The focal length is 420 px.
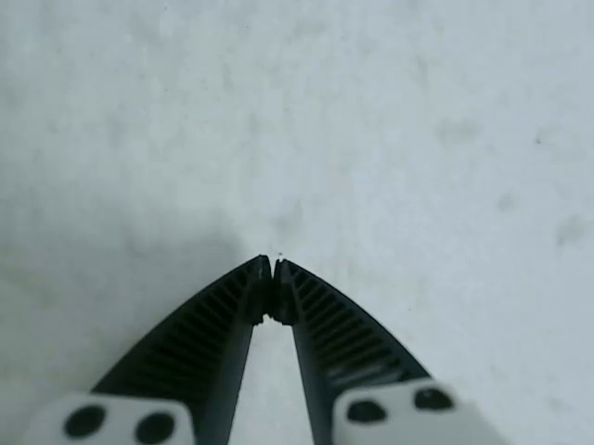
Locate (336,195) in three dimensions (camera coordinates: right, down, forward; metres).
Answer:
(0.011, -0.010, 0.148)

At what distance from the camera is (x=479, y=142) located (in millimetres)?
167

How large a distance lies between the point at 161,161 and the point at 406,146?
87 millimetres

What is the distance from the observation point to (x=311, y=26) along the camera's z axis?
0.149 m

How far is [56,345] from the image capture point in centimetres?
12.1

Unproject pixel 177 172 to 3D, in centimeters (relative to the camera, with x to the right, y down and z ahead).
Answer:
(-4.0, -1.6, 13.3)

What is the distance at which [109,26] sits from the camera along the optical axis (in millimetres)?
129

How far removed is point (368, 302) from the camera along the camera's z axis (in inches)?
5.91

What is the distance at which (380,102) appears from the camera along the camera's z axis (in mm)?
155

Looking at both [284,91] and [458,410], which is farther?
[284,91]

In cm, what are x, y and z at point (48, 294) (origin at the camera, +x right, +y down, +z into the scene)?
(-7.4, 2.1, 12.1)

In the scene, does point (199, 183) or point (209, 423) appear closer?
point (209, 423)

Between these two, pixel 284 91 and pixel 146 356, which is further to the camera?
pixel 284 91

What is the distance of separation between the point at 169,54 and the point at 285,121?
42mm

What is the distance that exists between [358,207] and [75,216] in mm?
91

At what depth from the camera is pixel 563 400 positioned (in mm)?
173

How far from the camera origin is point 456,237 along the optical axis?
162 mm

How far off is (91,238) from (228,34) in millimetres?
79

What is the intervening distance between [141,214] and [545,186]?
158 mm

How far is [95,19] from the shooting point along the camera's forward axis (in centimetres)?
12.8
